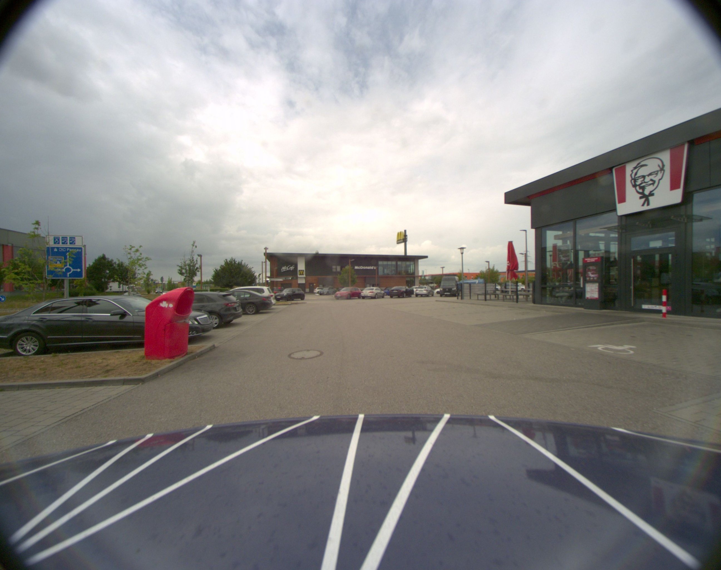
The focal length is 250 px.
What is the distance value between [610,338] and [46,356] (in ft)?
47.4

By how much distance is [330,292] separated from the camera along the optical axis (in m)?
51.1

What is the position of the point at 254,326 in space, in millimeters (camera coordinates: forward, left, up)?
(10845, 4587, -1651)

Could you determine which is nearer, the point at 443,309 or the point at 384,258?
the point at 443,309

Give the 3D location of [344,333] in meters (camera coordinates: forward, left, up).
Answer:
(8.69, 0.59, -1.56)

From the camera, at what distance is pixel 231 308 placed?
1008 cm

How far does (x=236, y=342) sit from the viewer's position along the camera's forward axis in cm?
788

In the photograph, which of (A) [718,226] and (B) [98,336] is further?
(A) [718,226]

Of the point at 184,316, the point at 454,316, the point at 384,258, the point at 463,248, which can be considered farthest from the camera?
the point at 384,258

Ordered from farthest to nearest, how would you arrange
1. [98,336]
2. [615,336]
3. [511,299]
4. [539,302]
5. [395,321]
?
[511,299] > [539,302] > [395,321] > [615,336] > [98,336]

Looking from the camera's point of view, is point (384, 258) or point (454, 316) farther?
point (384, 258)

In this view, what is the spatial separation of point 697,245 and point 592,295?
392cm

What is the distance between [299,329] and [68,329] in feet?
19.6

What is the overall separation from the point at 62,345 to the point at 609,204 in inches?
730

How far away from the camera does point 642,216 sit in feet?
30.9

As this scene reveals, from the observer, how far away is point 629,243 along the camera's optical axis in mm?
9825

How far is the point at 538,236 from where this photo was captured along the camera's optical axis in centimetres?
1330

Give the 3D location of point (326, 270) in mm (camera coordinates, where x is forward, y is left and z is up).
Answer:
(61755, 8703, 4251)

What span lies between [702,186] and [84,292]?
64146 millimetres

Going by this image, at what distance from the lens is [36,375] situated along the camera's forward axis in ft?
16.2

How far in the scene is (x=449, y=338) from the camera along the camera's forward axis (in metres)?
7.33

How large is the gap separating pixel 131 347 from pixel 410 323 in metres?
8.69

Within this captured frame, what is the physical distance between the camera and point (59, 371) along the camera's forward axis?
5052mm
